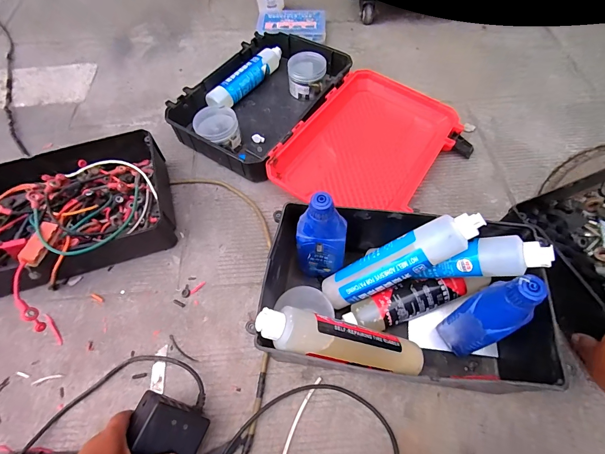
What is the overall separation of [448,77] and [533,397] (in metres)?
0.69

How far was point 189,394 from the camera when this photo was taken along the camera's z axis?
0.46m

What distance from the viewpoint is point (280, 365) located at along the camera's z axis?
47.0 cm

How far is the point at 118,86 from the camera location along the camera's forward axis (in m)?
0.79

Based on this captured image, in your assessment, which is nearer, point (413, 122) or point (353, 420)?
point (353, 420)

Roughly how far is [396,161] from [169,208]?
0.44 m

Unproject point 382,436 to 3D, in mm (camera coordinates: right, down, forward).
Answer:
(104, 272, 424)

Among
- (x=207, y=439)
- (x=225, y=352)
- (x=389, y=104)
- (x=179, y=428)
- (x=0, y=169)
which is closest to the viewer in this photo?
(x=179, y=428)

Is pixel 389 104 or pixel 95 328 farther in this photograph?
pixel 389 104

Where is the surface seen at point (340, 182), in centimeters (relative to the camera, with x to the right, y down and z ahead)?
(7.0, -8.4, 61.0)

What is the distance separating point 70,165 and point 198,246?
0.28 meters

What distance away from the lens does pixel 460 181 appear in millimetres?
625

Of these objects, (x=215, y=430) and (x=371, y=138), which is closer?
(x=215, y=430)

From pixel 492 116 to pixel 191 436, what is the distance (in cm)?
80.6

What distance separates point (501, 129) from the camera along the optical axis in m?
0.69

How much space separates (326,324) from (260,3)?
886 mm

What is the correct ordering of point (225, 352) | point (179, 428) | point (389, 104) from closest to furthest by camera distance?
point (179, 428) → point (225, 352) → point (389, 104)

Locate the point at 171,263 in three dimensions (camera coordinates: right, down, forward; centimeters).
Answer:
(-22.1, 6.1, 55.1)

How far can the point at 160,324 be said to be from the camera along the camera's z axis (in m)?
0.50

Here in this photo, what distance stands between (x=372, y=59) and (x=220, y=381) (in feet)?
2.59

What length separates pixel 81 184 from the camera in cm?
57.3

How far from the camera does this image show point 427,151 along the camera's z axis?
660 millimetres

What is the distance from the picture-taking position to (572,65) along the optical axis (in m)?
0.80
